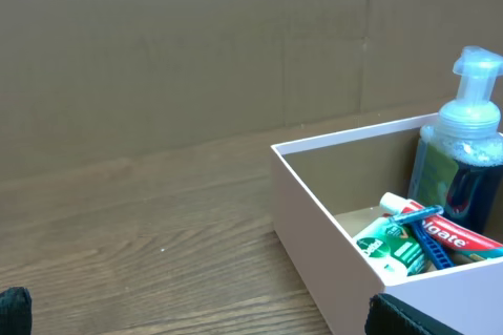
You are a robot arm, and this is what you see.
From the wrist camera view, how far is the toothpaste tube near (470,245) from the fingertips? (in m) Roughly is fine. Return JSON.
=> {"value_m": 0.29}
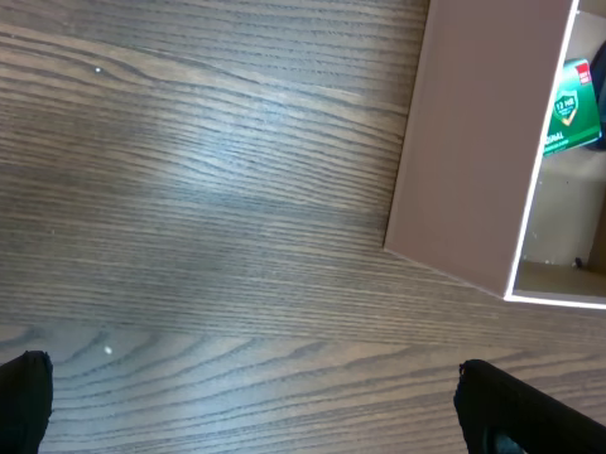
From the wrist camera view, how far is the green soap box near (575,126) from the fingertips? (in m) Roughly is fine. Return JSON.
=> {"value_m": 0.28}
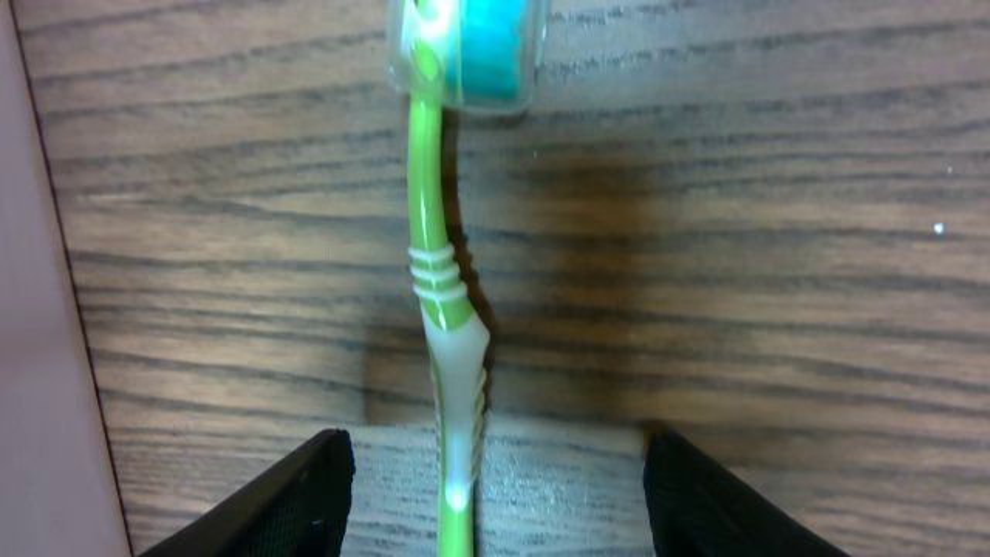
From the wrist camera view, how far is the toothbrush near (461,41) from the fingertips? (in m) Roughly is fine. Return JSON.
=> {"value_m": 0.07}
